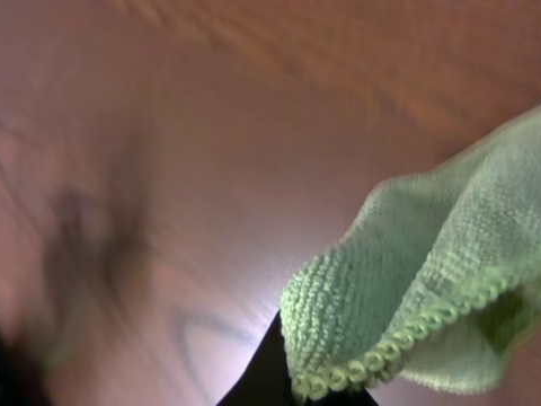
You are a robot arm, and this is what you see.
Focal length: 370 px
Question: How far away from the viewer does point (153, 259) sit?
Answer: roughly 32.4 cm

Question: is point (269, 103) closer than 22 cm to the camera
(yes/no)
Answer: no

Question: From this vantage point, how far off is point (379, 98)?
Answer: roughly 24.6 cm

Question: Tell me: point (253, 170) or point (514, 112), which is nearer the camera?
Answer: point (514, 112)

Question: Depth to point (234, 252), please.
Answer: roughly 28.4 cm

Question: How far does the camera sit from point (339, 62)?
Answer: roughly 26.5 cm

